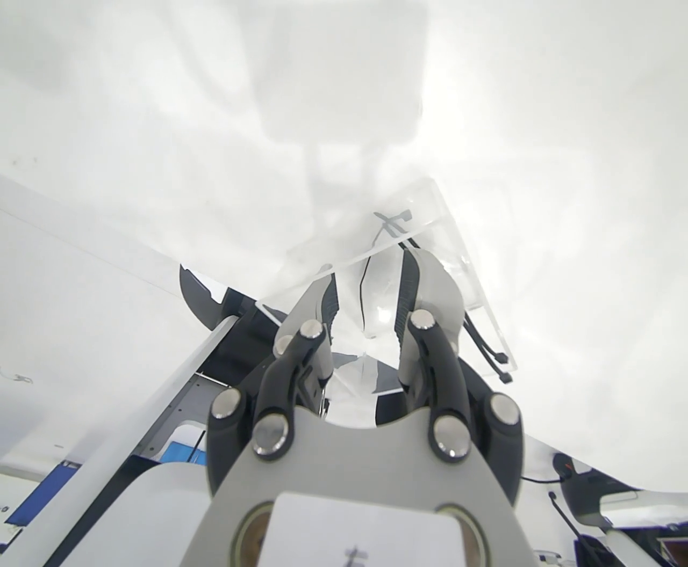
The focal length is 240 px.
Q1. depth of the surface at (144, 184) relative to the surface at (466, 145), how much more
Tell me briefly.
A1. Around 2.6 centimeters, I think.

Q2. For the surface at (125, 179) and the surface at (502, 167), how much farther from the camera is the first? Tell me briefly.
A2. Something like 2.3 centimeters.

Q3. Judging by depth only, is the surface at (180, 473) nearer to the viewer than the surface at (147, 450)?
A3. Yes

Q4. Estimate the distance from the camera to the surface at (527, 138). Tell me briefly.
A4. 9.8 centimeters or so.

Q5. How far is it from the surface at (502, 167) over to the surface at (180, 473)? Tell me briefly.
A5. Around 36.4 centimeters.

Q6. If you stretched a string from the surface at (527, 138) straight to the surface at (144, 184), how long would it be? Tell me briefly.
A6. roughly 18.8 centimeters

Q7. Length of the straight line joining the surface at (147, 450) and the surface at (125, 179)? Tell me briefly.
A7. Estimated: 36.0 centimeters.

